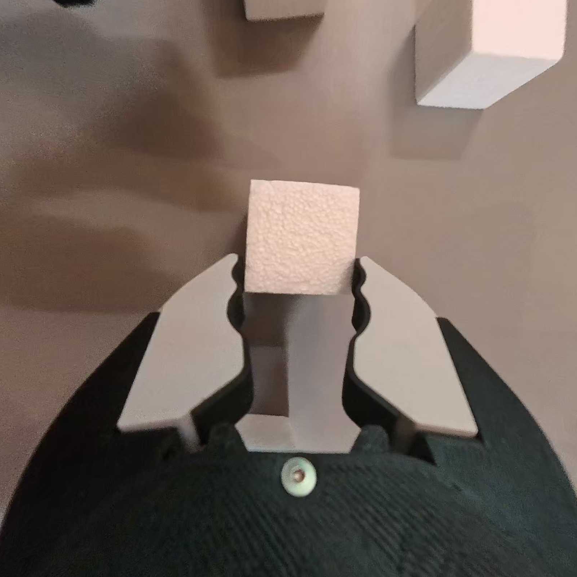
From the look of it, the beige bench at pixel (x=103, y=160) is 163 millimeters from the camera.
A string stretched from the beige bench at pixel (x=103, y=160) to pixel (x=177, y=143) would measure 41 millimeters.
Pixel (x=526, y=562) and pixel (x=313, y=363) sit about 149 millimeters from each other.
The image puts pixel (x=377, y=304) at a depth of 97 millimeters.
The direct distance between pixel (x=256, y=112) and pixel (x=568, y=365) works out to 279 millimeters.
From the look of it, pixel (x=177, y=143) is 166 millimeters from the camera.
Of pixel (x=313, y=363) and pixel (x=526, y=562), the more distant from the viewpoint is pixel (x=313, y=363).
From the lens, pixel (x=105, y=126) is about 161 millimeters away.
